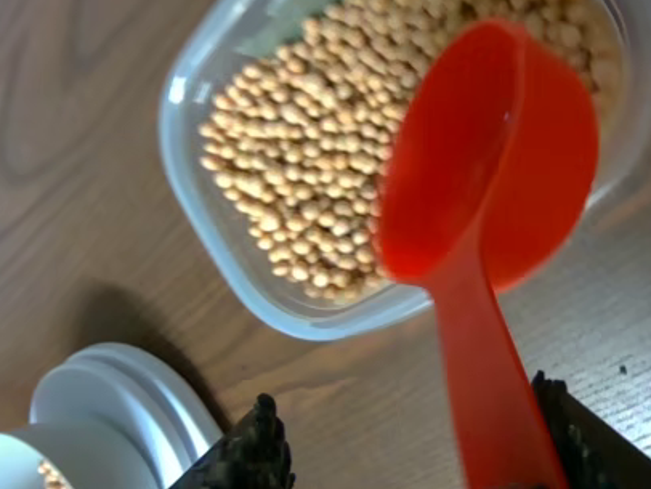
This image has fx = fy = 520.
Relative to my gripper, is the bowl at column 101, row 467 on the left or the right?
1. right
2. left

2

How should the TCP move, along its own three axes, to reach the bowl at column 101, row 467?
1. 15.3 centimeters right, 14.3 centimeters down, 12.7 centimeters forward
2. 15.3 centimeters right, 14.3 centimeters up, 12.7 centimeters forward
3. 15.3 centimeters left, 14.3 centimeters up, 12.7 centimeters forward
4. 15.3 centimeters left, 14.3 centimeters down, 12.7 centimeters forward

4

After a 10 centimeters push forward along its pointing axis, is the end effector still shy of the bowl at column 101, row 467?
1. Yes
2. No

1

